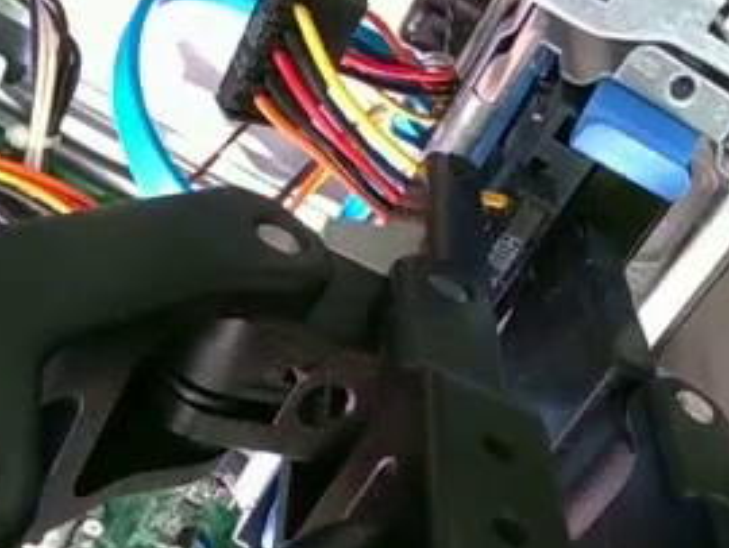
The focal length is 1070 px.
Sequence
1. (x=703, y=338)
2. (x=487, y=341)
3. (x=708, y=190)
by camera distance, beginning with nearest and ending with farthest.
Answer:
(x=487, y=341) < (x=708, y=190) < (x=703, y=338)

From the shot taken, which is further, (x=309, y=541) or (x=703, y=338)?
(x=703, y=338)

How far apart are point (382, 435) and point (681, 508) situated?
31mm

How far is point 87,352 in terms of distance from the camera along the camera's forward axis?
8.8 cm

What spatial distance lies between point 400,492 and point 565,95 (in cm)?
7.8

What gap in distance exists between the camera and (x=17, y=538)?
0.227 ft

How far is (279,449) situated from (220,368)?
1.2 centimetres

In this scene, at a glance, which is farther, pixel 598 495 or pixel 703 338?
pixel 703 338

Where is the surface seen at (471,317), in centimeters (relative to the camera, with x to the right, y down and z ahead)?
(1.2, 0.5, 11.7)

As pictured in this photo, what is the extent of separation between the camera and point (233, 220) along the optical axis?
0.363 feet

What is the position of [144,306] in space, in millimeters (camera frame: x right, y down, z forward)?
(-19, 3, 93)

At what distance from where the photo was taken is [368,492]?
0.318 ft

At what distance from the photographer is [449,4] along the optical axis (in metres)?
0.26

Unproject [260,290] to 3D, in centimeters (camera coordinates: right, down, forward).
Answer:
(-1.0, 0.2, 10.5)

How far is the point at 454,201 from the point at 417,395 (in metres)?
0.05

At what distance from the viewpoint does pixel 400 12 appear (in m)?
0.30

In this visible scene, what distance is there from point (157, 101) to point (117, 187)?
0.03 m

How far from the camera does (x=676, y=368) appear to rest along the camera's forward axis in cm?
30.9

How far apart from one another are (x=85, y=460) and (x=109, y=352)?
13 mm

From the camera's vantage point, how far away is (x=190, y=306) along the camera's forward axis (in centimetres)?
9.8

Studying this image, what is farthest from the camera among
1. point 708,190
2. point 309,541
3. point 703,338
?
point 703,338

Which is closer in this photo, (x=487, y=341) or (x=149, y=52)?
(x=487, y=341)

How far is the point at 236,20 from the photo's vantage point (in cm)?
30.9
